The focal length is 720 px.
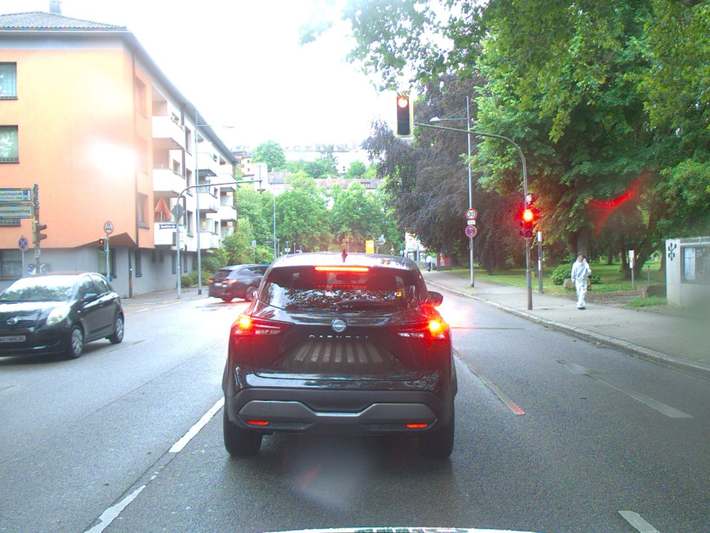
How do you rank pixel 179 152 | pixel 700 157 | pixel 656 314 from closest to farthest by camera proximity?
pixel 656 314
pixel 700 157
pixel 179 152

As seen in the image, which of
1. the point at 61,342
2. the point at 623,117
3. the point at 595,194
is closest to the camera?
the point at 61,342

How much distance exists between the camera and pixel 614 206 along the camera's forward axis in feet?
107

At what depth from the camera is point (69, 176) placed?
33544mm

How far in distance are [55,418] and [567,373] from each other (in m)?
6.72

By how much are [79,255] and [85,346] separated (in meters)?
22.2

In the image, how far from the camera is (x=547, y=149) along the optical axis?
32499 mm

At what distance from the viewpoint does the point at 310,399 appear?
502 cm

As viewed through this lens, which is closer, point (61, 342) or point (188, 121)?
point (61, 342)

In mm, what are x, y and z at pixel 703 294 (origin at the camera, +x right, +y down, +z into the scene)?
(9188, 713, 18654)

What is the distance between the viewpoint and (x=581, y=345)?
1404 centimetres

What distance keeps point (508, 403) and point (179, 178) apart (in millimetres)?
35771

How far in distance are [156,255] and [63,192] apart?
8.59 metres

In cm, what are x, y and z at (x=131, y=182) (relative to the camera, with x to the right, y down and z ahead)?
(-1064, -379, 3433)

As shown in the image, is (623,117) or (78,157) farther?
(78,157)

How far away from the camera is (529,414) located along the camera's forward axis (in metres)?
7.42

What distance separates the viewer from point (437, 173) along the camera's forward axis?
4945 cm

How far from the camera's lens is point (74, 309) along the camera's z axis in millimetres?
13076

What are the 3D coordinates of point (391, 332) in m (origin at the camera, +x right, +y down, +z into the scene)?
(0.25, 0.44, 4.93)

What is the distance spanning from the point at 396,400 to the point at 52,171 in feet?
106

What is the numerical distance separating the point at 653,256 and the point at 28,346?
31449 millimetres

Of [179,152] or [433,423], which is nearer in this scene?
[433,423]

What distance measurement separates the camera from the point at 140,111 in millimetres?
37275
